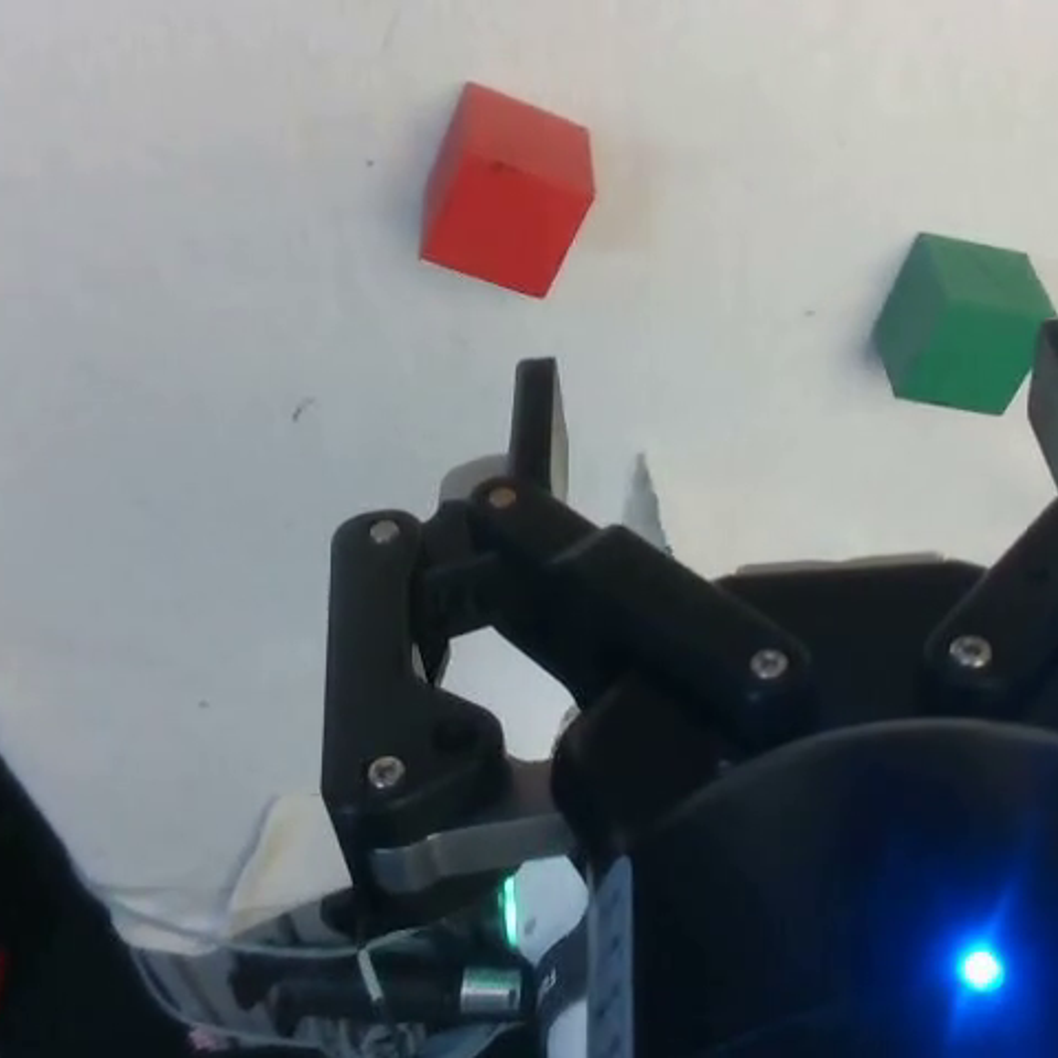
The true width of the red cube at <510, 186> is 5.9 cm.
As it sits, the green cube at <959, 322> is 5.2 cm tall.
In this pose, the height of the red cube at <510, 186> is 5.1 cm.
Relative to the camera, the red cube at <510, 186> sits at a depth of 46.8 cm.
